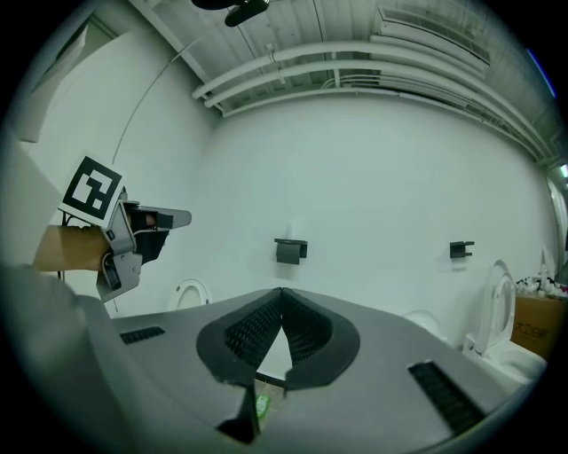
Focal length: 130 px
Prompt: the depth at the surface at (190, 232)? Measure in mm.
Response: 1103

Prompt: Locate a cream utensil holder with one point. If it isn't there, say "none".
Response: none

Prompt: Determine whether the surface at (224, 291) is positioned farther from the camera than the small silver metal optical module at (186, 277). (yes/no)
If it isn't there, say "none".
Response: none

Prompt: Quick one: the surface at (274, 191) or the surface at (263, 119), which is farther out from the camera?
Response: surface at (263, 119)

